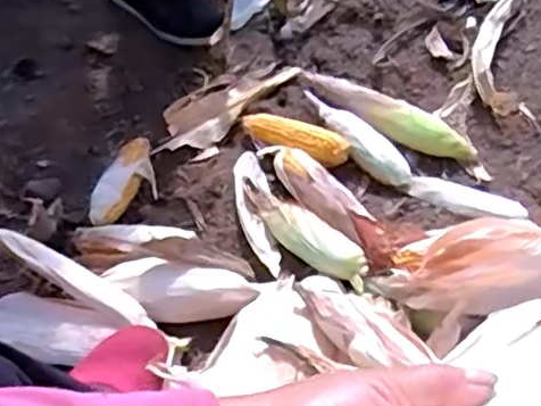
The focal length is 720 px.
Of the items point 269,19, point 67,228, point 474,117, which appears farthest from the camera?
point 269,19

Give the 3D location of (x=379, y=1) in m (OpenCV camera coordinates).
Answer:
(0.195, -0.362, 1.298)

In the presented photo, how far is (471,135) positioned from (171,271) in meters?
0.501

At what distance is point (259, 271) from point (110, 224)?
8.20 inches

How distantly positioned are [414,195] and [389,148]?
0.084 meters

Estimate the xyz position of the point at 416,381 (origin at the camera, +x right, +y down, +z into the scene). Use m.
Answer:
(0.063, 0.077, 0.308)

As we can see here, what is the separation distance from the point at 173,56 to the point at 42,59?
215mm

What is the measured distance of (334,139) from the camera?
1006 millimetres

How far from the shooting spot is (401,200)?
3.221 feet

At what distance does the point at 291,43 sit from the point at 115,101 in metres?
0.325

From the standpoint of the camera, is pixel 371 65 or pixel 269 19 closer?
pixel 371 65

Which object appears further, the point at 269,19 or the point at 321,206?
the point at 269,19

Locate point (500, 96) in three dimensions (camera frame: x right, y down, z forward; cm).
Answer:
(34.7, -16.1, 108.0)

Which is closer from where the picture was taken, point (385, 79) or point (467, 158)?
point (467, 158)

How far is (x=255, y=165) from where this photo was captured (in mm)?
1026

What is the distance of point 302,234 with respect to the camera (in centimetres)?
90.0

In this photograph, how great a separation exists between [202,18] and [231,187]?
16.14 inches

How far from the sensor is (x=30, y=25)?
1.274 m

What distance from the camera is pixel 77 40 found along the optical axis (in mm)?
1254

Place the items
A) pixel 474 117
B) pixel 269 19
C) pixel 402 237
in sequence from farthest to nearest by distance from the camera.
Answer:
pixel 269 19
pixel 474 117
pixel 402 237

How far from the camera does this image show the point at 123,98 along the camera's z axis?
117.1 centimetres

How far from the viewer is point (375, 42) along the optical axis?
1220mm

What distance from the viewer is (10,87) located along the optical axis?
1188mm
